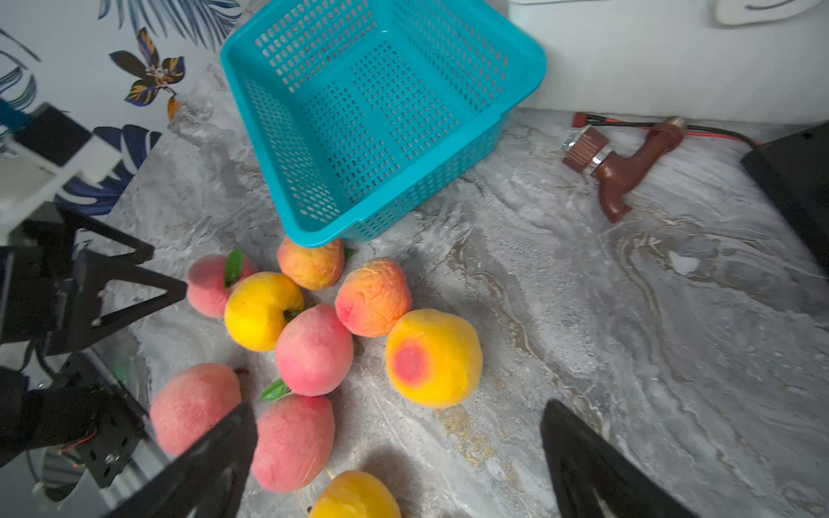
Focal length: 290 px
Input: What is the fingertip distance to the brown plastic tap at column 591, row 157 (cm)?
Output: 28.5 centimetres
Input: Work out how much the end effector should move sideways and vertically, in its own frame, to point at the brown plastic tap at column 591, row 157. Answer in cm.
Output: 17.7 centimetres to the right / 4.2 centimetres up
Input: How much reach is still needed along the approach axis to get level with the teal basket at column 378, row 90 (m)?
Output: 0.412 metres
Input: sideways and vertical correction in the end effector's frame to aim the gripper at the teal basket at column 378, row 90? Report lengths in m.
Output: 0.038 metres to the left / 0.097 metres up
